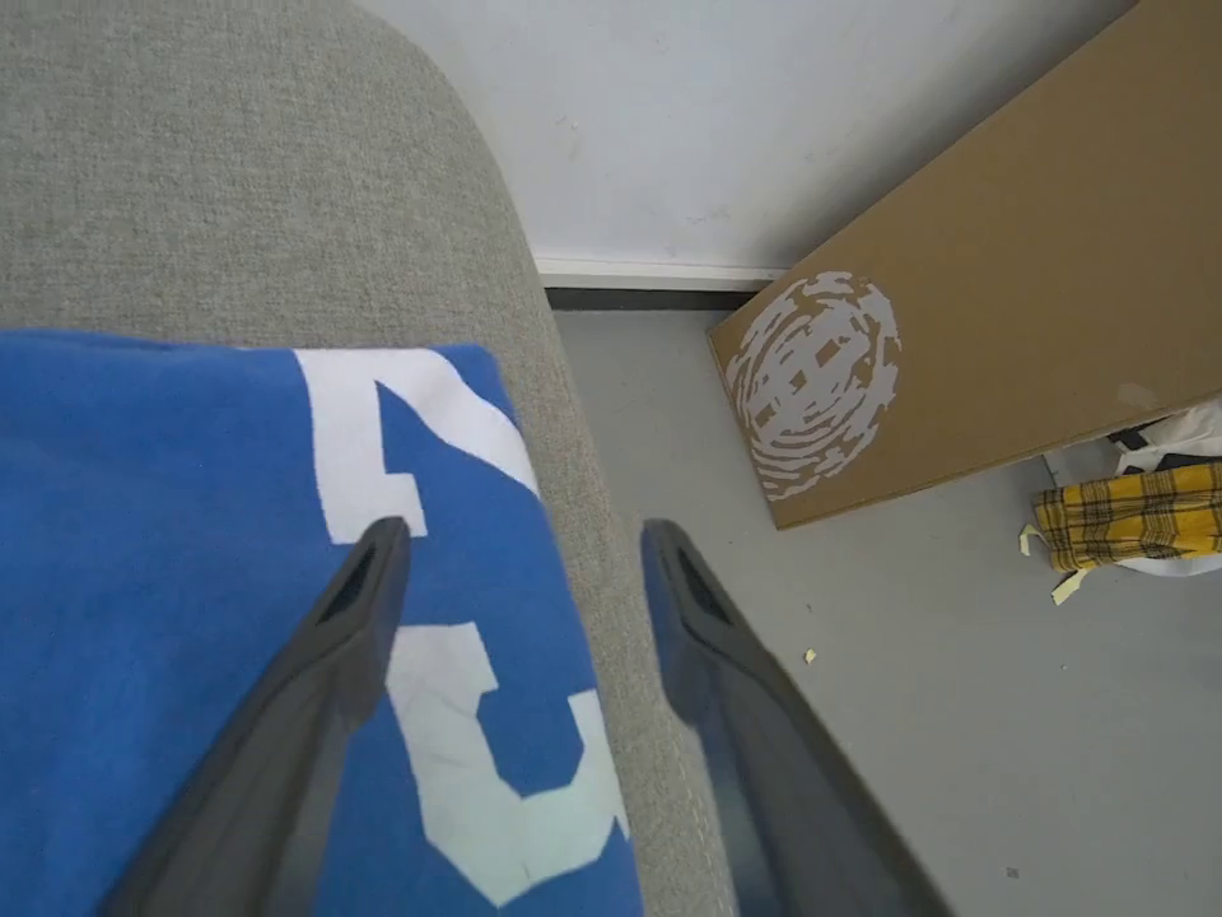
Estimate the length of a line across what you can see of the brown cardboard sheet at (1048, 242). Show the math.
True size ≈ 23.9 cm
Edges: (1006, 105), (1105, 430)
Size in the image = √((1105 − 1006)² + (430 − 105)²) = 340 px
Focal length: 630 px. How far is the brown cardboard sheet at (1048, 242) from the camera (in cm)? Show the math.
Distance from the camera = focal length × true size ÷ size in the image = 630 × 23.9 ÷ 340 = 44.3 cm
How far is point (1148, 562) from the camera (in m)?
0.818
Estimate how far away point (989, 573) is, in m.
0.778
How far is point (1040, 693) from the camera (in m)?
0.746
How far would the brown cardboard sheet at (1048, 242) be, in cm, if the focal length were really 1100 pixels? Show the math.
Distance from the camera = focal length × true size ÷ size in the image = 1100 × 23.9 ÷ 340 = 77.3 cm
